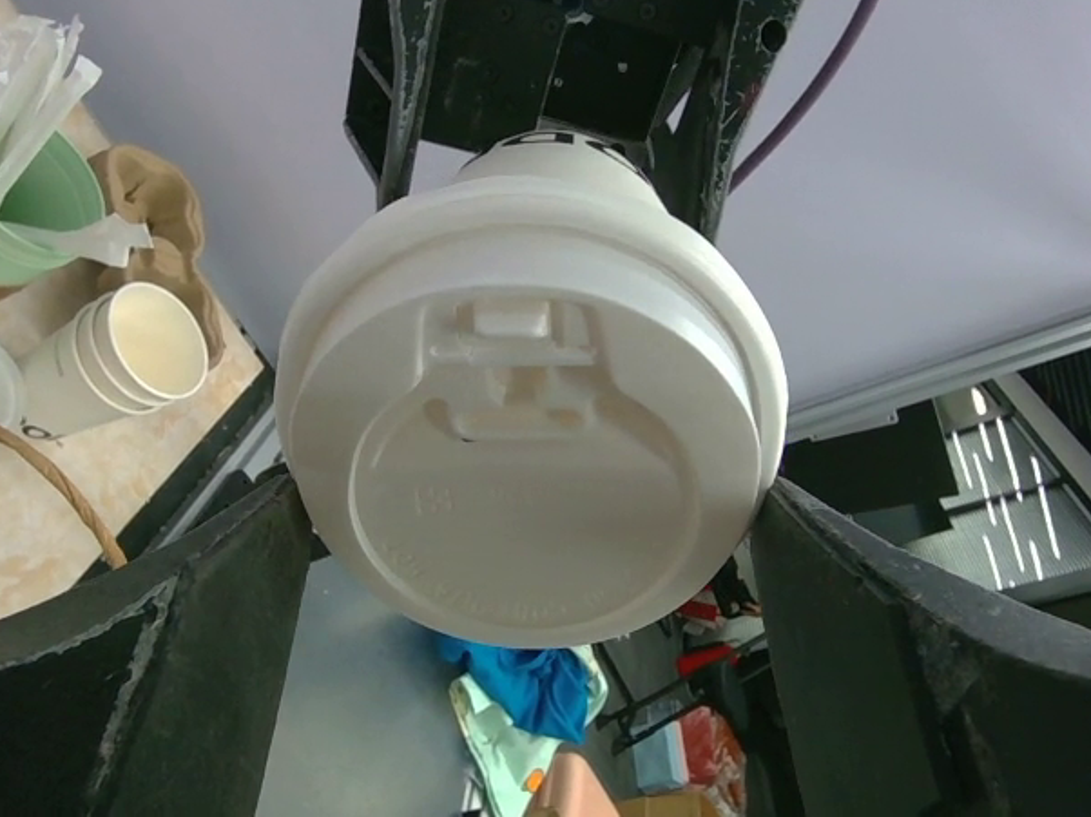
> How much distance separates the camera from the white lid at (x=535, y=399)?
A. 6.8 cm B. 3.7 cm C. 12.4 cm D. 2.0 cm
C. 12.4 cm
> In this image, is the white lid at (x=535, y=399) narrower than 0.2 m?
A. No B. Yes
B. Yes
